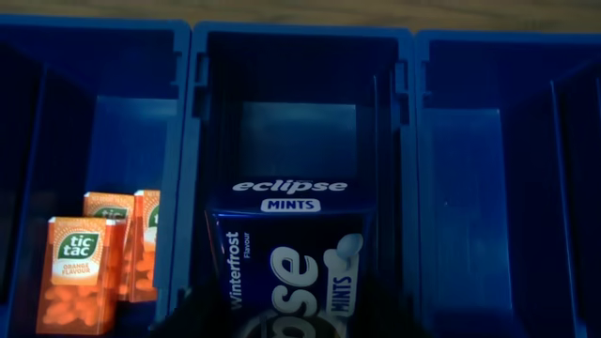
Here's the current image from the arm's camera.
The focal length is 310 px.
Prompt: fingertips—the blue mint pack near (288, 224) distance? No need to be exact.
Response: Approximately 4cm.

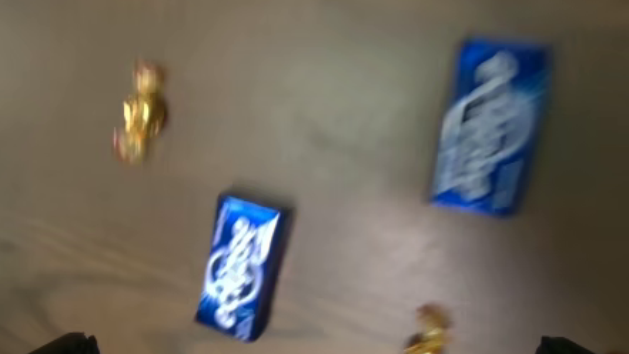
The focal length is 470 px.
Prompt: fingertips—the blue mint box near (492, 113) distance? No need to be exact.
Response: Approximately 14cm.

